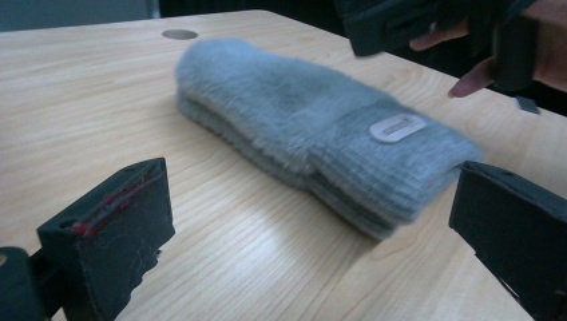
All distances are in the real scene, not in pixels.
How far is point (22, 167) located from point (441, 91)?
0.428 m

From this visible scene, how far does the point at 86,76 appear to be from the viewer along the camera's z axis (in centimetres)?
28.8

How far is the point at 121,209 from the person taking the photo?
6.7 cm

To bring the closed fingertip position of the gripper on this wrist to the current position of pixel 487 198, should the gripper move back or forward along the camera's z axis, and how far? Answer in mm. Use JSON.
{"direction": "back", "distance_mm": 36}

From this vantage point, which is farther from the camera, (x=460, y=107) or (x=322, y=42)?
(x=322, y=42)

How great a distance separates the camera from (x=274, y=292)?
0.457 ft

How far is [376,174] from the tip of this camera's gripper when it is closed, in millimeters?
58

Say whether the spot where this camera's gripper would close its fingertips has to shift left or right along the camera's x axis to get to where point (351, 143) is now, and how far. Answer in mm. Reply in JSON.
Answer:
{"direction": "right", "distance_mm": 30}

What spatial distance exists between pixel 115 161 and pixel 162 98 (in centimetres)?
9.5

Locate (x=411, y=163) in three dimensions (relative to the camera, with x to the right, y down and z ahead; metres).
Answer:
(0.068, 0.002, 0.155)

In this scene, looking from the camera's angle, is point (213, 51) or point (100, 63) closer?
point (213, 51)

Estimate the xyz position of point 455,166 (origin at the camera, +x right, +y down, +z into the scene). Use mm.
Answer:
(99, 3, 166)

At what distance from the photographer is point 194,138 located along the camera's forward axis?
0.230 meters

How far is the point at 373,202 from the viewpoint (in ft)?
0.512

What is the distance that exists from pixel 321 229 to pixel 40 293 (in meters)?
0.139

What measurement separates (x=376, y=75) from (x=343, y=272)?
306 millimetres

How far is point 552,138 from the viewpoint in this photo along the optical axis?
1.001 ft

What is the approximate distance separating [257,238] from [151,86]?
208 millimetres

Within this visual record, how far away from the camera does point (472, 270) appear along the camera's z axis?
0.161m

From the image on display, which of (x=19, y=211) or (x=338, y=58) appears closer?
(x=19, y=211)

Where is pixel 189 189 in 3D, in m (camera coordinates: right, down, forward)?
(-0.061, 0.018, 0.186)

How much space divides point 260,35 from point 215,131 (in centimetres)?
29.1

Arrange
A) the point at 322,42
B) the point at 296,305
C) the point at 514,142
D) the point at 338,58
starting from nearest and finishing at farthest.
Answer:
the point at 296,305, the point at 514,142, the point at 338,58, the point at 322,42

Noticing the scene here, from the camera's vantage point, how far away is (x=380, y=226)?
16.4cm

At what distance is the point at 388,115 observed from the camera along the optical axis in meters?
0.186

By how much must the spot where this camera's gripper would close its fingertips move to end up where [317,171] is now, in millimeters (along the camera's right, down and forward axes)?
(12, 0, 69)

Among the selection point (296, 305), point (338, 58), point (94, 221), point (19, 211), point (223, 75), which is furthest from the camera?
point (338, 58)
